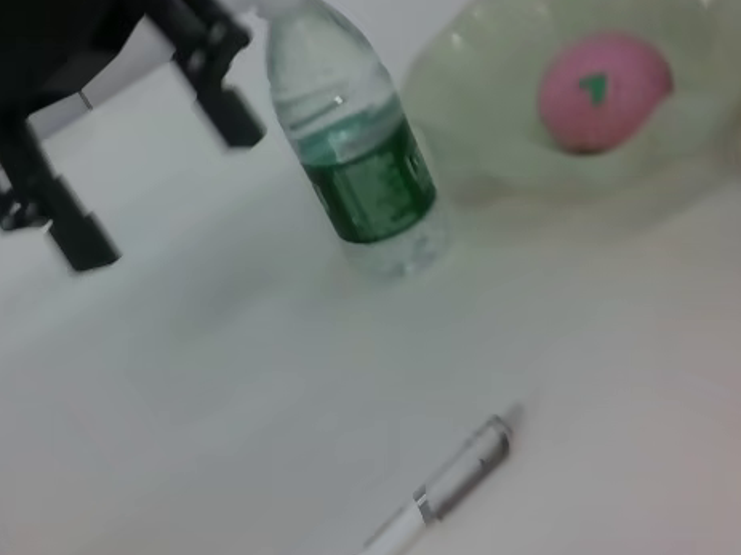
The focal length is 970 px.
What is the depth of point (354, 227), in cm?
50.4
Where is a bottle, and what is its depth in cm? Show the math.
Pixel: (341, 117)
Edges: (292, 143), (395, 91)
Apparent size = √((395 − 292)² + (143 − 91)²) = 115 px
Physical size ≈ 5.7 cm
Depth = focal length × physical size / apparent size = 970 × 5.7 / 115 = 48.1 cm
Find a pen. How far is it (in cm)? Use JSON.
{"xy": [487, 448], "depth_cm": 40.0}
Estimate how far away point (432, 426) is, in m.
0.43
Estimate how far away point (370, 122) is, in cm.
47.2
